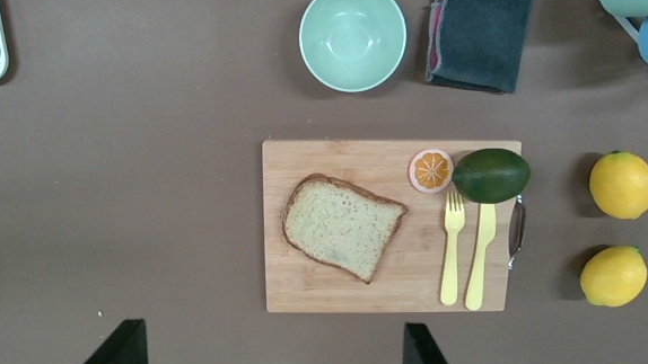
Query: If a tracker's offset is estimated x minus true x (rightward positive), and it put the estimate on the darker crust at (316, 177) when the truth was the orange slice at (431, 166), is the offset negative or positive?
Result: negative
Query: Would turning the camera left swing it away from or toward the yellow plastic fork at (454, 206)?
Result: away from
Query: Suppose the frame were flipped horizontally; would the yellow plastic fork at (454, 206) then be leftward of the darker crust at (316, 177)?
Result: yes
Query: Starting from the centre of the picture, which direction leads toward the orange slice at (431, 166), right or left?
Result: right
